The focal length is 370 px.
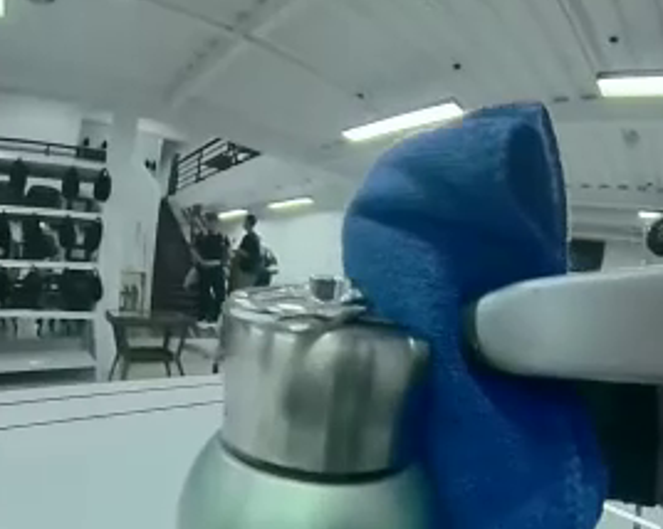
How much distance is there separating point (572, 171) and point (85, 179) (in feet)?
15.554

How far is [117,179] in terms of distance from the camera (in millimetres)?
3204

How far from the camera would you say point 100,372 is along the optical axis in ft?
9.319

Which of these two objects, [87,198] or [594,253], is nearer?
[87,198]

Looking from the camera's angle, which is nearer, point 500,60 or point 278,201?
point 500,60

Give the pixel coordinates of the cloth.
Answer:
(481, 381)

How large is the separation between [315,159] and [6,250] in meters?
3.394

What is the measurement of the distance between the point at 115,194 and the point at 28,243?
0.820m

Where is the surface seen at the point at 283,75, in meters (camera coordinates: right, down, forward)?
(-0.398, -1.633, 3.243)

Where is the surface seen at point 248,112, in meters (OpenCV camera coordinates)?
(-0.831, -1.593, 3.928)

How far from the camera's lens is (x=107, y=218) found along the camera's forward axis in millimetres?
3011

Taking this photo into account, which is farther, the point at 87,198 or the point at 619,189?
the point at 619,189

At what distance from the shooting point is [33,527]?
5.34 inches

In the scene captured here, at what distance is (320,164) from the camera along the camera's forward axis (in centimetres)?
488.8

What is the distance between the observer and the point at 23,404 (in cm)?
29.5

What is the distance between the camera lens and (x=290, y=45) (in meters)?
2.849

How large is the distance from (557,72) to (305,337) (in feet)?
10.857

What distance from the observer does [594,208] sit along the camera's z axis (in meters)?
4.290
